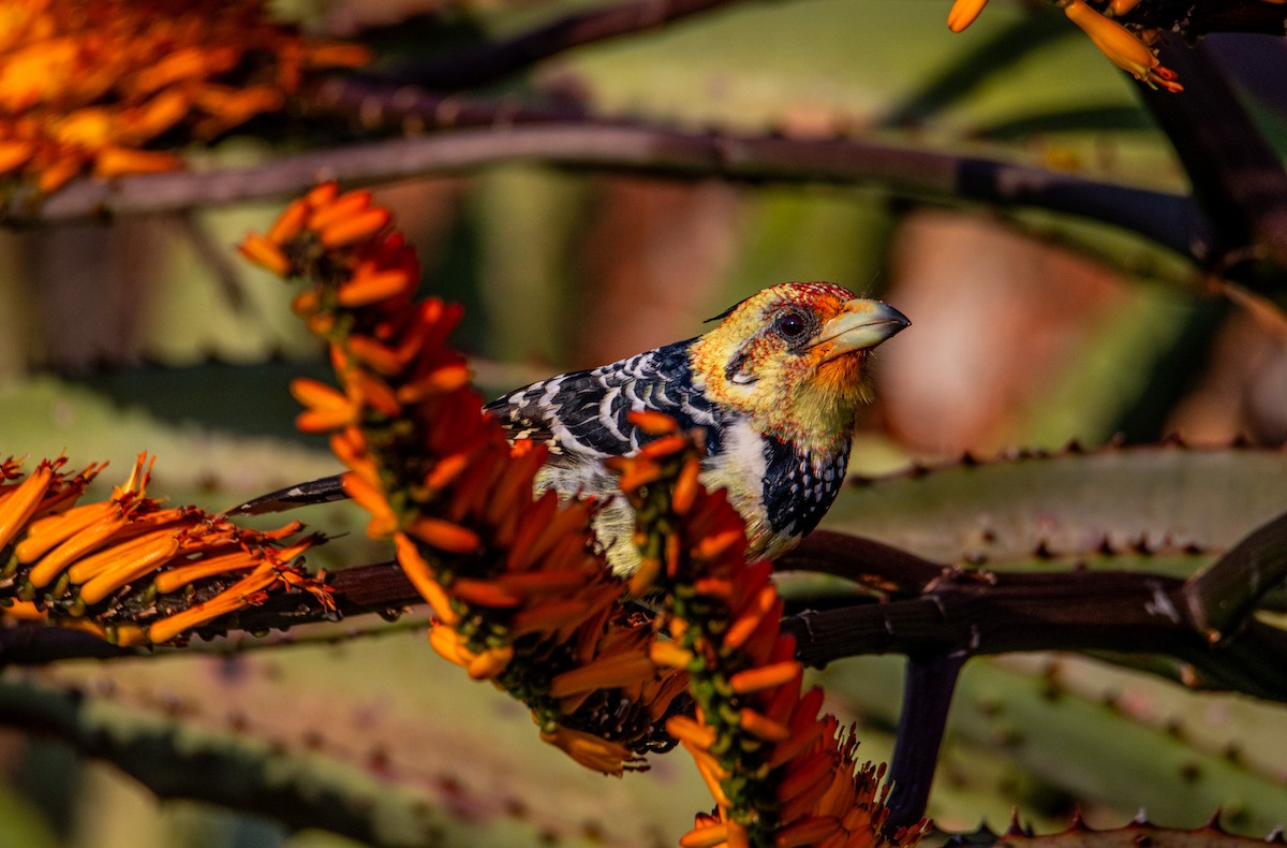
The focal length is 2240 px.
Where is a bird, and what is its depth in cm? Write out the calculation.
Location: (721, 391)
Opposite edges: (237, 509), (906, 323)
Span in pixels = √((906 - 237)² + (509 - 323)²) = 694 px
True span ≈ 21.5 cm
Distance from the camera = focal length × true span / span in pixels = 2240 × 21.5 / 694 = 69.4 cm
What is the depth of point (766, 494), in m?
0.673
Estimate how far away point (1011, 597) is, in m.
0.678
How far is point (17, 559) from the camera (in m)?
0.600
